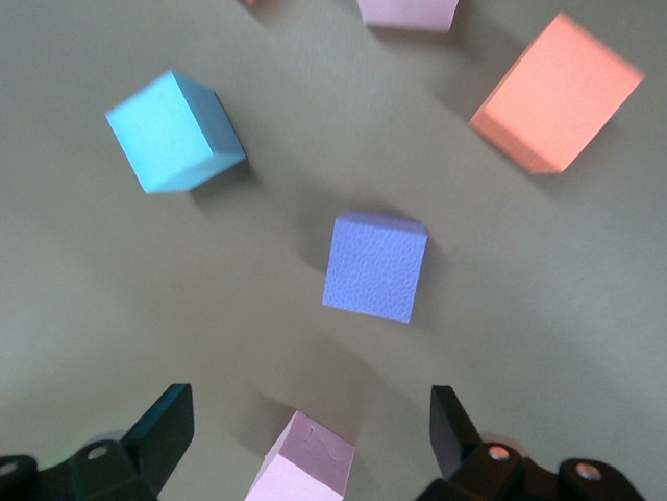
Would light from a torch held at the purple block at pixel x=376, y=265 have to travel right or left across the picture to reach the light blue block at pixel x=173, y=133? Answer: Left
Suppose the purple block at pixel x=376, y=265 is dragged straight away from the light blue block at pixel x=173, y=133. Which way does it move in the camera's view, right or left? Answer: Right
